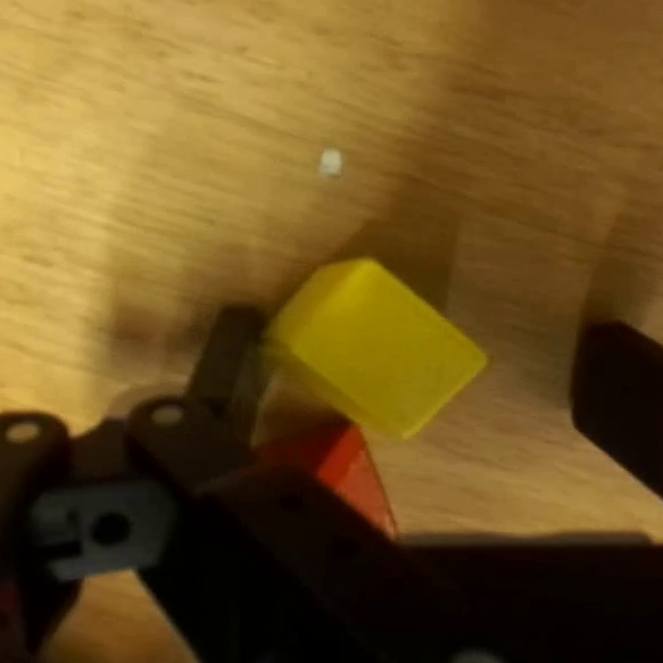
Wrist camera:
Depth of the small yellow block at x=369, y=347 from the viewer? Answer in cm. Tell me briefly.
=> Looking through the camera, the small yellow block at x=369, y=347 is about 13.5 cm away.
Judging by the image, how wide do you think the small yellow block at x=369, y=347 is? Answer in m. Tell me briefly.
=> The real width of the small yellow block at x=369, y=347 is roughly 0.031 m.
